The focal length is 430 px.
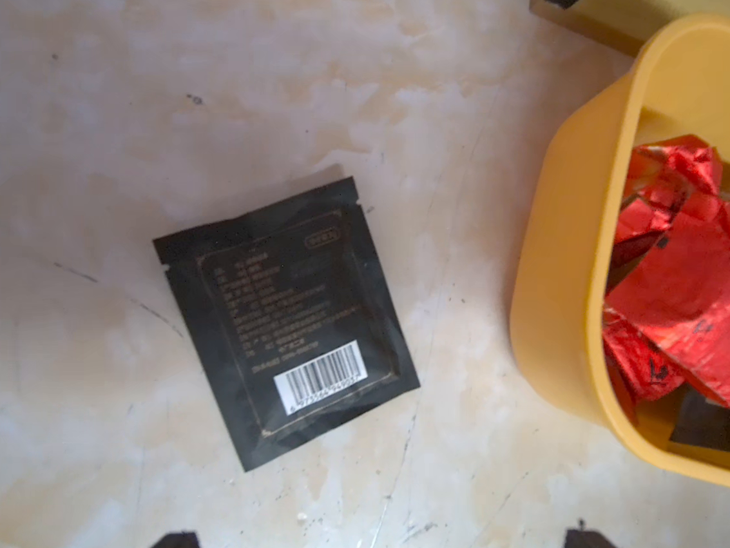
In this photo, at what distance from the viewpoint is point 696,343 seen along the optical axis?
6.27 inches

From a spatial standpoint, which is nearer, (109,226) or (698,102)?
(109,226)

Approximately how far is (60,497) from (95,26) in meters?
0.15

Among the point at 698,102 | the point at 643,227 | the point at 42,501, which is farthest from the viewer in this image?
the point at 698,102

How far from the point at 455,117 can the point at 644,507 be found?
22.0cm

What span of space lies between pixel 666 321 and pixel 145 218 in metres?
0.20

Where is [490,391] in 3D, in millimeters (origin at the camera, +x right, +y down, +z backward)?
(60, 52, -201)

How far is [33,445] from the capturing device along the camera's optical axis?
147 mm

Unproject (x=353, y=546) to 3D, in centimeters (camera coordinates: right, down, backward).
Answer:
(-0.5, 10.9, -17.7)

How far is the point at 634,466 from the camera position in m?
0.23

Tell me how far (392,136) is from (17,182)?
13.9 centimetres

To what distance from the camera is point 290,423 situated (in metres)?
0.17

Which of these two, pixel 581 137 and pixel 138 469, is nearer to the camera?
pixel 138 469

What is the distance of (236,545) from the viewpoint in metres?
0.16

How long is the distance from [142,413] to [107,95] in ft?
0.35

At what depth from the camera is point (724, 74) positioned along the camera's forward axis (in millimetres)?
183

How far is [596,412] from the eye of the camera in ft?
0.51

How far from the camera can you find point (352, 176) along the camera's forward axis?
181mm

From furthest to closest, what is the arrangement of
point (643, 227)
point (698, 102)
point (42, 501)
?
point (698, 102) > point (643, 227) > point (42, 501)

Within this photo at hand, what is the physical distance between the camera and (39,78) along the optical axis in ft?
0.52

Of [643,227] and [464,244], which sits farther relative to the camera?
[464,244]

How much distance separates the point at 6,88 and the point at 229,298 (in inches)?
3.82

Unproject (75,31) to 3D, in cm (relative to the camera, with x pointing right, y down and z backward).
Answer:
(-10.1, -7.9, -16.2)
